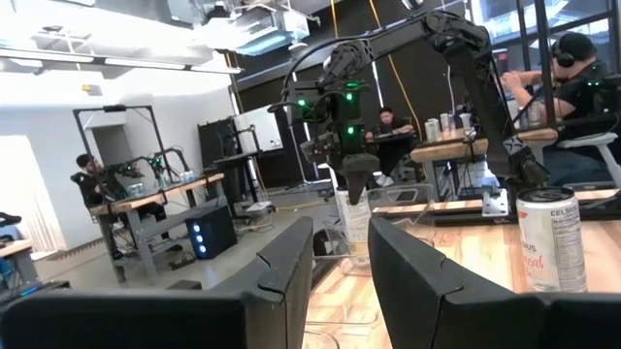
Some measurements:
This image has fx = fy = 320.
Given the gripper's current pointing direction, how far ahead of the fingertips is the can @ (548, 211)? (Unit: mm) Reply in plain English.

Depth-wise, along the approach, the can @ (548, 211) lies in front of the fingers by 203mm.

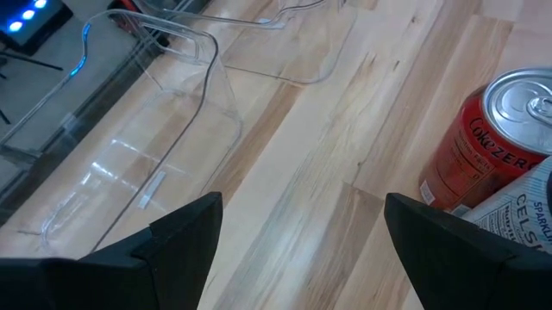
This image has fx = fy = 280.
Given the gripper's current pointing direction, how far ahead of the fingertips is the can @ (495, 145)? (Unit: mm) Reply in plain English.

Depth-wise, along the approach, the can @ (495, 145) lies in front of the fingers by 41mm.

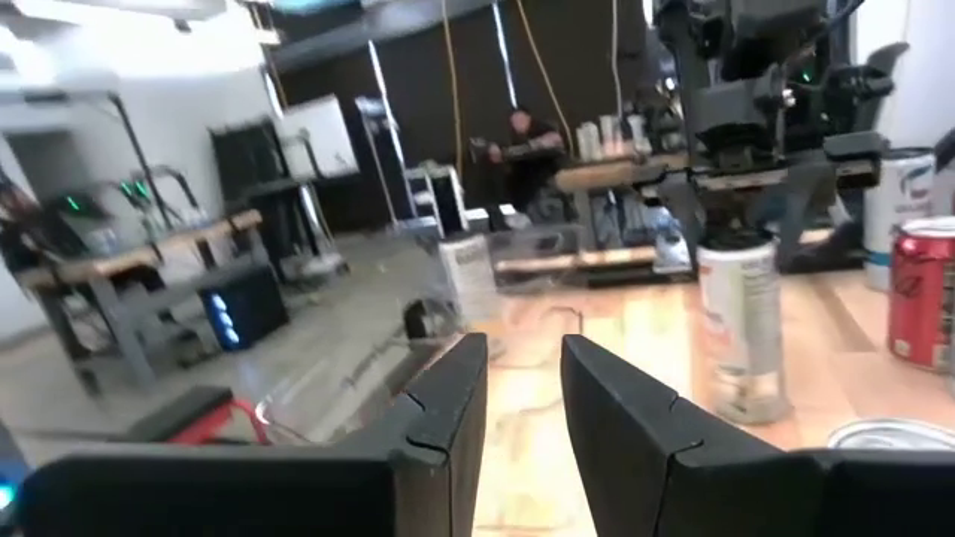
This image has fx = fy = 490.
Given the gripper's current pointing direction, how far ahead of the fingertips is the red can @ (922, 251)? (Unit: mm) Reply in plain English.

Depth-wise, along the approach, the red can @ (922, 251) lies in front of the fingers by 275mm.

